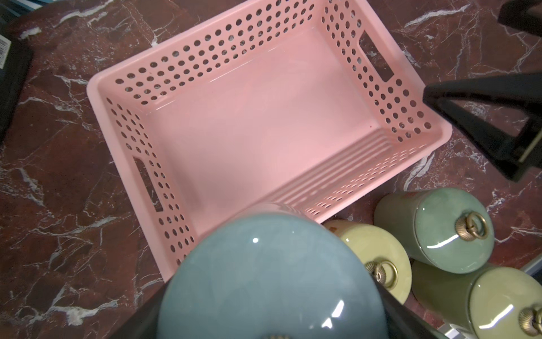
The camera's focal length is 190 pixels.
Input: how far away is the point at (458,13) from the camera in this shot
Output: about 33.5 cm
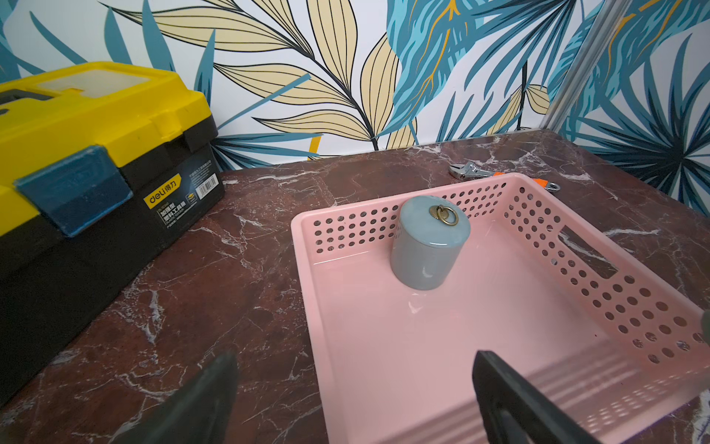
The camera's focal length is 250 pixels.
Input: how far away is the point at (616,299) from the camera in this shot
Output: about 27.4 cm
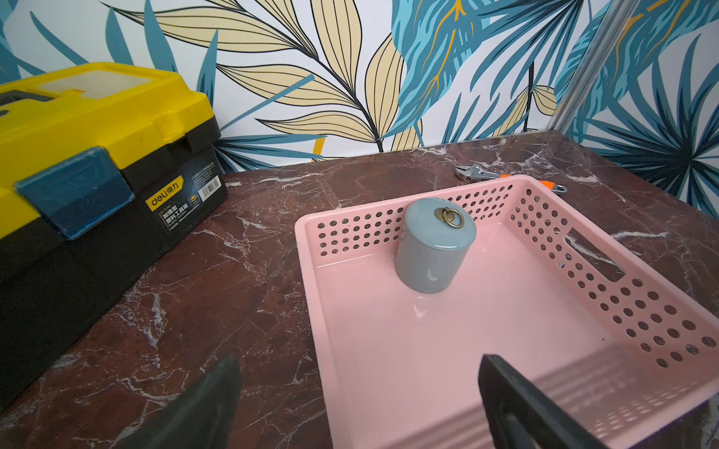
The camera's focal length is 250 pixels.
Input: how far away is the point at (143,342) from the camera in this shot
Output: about 26.8 cm
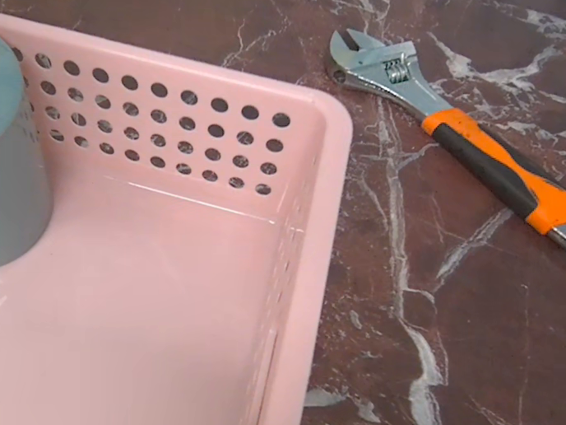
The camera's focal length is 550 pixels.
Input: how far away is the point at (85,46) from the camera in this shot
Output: about 25.9 cm
